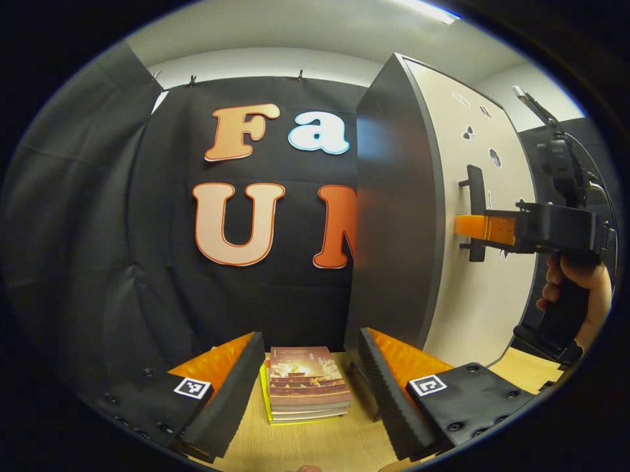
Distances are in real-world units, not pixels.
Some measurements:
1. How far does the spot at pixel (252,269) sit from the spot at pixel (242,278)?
51mm.
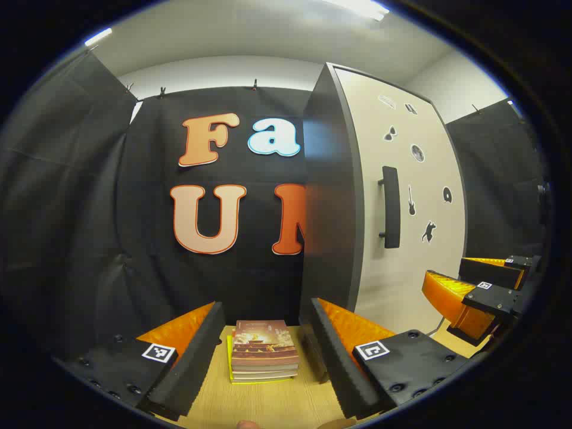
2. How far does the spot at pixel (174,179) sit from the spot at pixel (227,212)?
287mm.
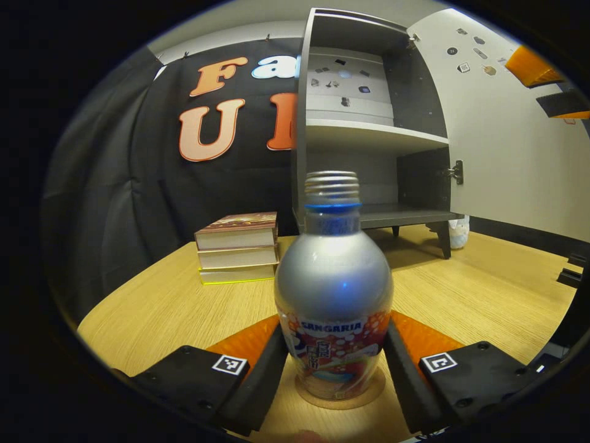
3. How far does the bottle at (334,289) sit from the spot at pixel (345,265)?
13mm.
